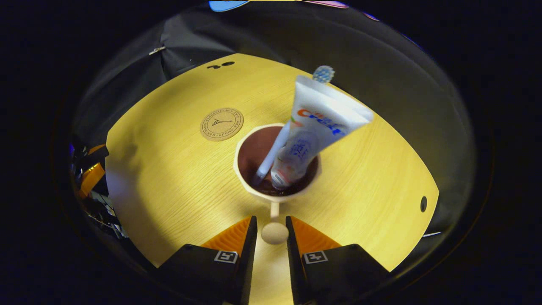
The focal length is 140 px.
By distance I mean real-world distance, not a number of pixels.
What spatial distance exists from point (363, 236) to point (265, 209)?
0.183 metres

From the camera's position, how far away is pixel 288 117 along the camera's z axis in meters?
0.270

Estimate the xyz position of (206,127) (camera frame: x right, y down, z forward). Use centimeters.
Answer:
(-13.4, -6.7, 25.4)

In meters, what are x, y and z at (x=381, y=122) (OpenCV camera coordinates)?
(0.308, -0.108, 0.276)

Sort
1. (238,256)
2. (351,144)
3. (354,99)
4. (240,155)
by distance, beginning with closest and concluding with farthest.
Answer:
(238,256) → (240,155) → (351,144) → (354,99)

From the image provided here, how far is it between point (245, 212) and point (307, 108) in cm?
17.4

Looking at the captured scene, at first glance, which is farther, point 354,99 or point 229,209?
point 354,99

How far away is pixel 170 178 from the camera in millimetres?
198

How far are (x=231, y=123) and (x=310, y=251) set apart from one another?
265mm

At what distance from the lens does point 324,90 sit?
0.062 m

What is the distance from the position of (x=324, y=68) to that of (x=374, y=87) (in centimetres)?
28.6

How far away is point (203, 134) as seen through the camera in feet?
0.803

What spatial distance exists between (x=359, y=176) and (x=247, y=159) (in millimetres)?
201

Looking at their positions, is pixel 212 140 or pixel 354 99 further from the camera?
pixel 354 99

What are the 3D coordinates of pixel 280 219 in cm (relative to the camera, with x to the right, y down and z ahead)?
(1.4, 10.4, 17.7)

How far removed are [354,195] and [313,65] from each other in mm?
409

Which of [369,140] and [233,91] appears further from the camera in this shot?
[233,91]

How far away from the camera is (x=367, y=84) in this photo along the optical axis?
0.228m

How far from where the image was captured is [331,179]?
0.206 m

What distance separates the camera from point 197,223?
16.6 centimetres

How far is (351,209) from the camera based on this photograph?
180 millimetres

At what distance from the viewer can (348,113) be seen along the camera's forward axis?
0.195 ft

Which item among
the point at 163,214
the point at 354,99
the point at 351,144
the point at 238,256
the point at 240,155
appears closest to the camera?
the point at 238,256
